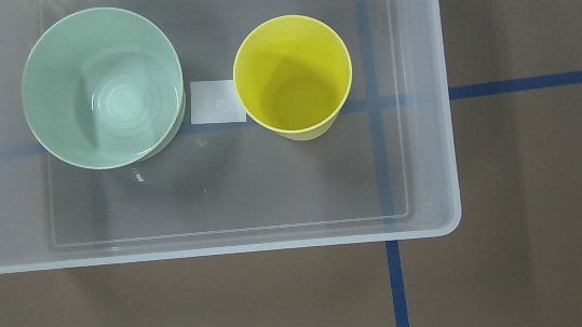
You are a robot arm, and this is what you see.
the yellow cup @ (292,66) distance from viewpoint - 39.0 centimetres
the mint-green bowl @ (102,77) est. width - 11.6 centimetres
the mint-green bowl @ (102,77) depth estimate - 41.4 centimetres
